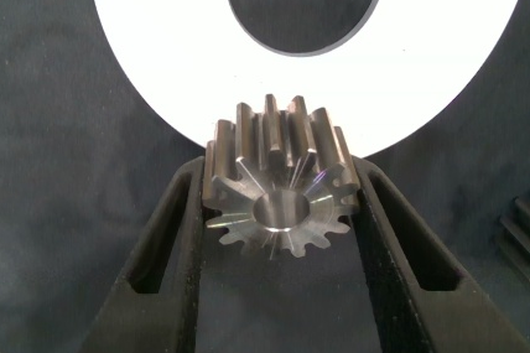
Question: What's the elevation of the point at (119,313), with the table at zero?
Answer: around 3.9 inches

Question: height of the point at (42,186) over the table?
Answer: around 0.0 inches

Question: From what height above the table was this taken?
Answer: around 5.9 inches

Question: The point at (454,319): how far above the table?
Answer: around 3.9 inches

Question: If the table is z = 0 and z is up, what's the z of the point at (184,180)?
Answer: around 2.1 inches

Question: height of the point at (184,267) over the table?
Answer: around 3.4 inches

